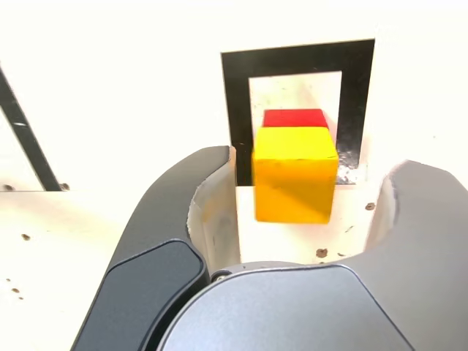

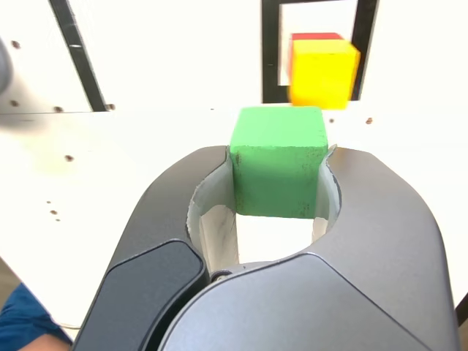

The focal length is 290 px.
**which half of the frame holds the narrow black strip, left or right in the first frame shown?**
Left.

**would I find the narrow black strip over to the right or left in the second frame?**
Left.

